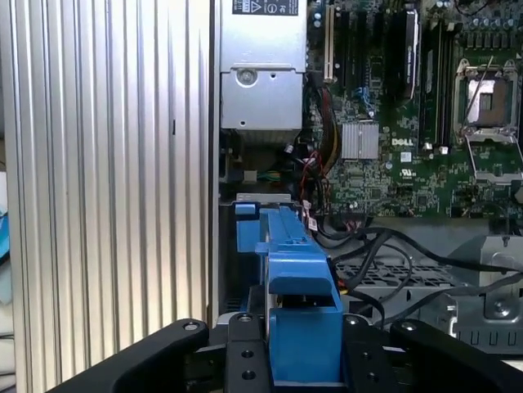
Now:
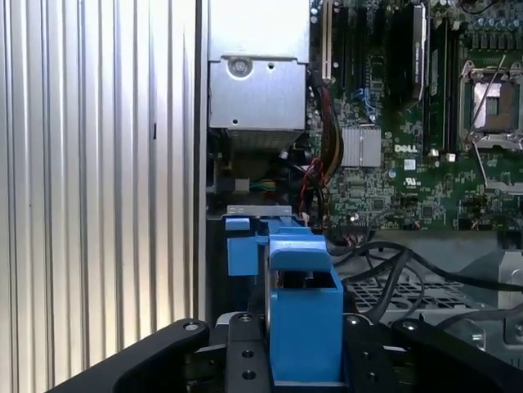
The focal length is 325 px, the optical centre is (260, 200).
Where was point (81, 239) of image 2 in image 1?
[110, 223]
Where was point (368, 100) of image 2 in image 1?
[368, 97]
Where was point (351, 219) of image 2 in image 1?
[350, 206]
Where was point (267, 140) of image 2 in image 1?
[272, 136]
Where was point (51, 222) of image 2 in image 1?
[85, 208]
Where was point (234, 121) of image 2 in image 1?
[242, 122]
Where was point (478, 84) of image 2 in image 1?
[472, 81]
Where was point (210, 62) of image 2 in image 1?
[221, 73]
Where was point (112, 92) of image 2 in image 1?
[136, 92]
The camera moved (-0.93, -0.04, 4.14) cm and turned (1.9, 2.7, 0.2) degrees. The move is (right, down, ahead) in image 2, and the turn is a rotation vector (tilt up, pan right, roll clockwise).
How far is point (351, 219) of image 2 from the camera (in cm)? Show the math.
In image 1: (350, 206)
Lens distortion: small
With the camera's turn undone = (350, 206) rotated by (-1.9, -2.7, -0.2) degrees = (334, 216)
Shift in x = 334 − 351 = -17 px
Pixels from centre = 334 − 260 = 74 px
Depth = (focal length × move right − pixels from centre × move ahead) / shift = (325 × (-0.93) − 74 × 4.14) / (-17) = (-302.25 − 306.36) / (-17) = -608.61 / (-17) = 35.8 cm
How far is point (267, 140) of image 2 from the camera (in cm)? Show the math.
In image 1: (272, 136)
Lens distortion: small
With the camera's turn undone = (272, 136) rotated by (-1.9, -2.7, -0.2) degrees = (256, 147)
Shift in x = 256 − 267 = -11 px
Pixels from centre = 256 − 260 = -4 px
Depth = (focal length × move right − pixels from centre × move ahead) / shift = (325 × (-0.93) − (-4) × 4.14) / (-11) = (-302.25 − (-16.56)) / (-11) = -285.69 / (-11) = 26.0 cm
